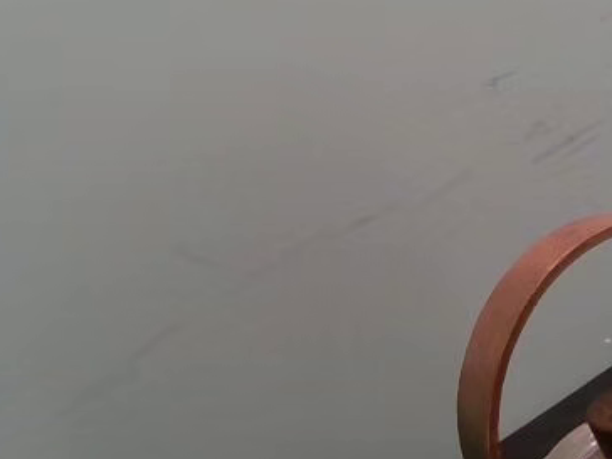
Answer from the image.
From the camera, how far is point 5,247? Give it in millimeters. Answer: 389 millimeters
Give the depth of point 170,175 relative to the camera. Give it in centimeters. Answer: 39.1 centimeters
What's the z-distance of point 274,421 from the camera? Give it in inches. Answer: 16.8 inches
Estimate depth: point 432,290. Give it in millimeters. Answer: 423 millimeters
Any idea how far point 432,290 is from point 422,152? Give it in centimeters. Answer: 8.9 centimeters
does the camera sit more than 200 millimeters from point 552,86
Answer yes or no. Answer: yes
